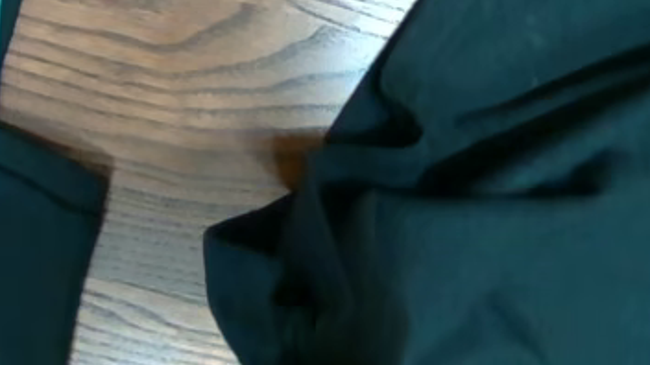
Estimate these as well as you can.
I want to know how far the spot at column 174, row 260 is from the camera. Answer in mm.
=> Close to 244mm.
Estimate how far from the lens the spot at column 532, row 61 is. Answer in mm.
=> I'd say 232mm.
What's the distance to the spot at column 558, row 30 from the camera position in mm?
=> The depth is 230mm.
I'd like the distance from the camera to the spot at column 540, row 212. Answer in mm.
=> 246mm.
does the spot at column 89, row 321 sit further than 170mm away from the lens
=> Yes.
